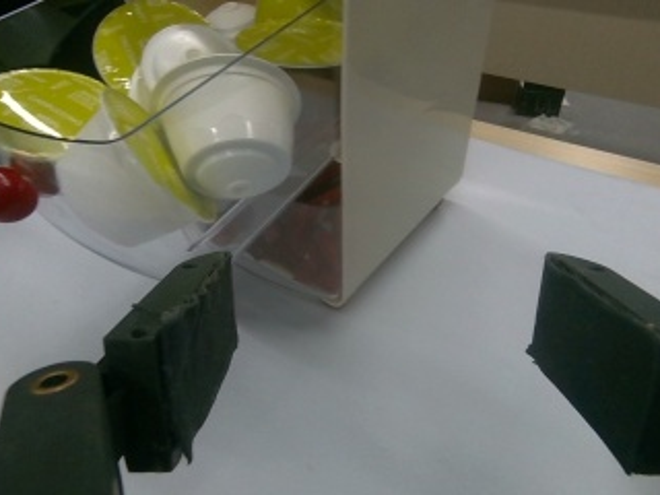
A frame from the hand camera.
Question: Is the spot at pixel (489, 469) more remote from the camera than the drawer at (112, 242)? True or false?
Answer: true

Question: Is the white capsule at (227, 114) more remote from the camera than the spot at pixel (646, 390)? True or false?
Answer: true

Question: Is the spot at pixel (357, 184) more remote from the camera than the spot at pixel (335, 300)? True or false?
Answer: false

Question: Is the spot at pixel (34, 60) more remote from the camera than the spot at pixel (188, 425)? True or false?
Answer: true

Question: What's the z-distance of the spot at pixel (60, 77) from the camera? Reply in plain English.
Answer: The depth of the spot at pixel (60, 77) is 0.180 metres.

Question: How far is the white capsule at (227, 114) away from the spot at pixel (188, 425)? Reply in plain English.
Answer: A straight line from the white capsule at (227, 114) to the spot at pixel (188, 425) would be 0.101 metres long.

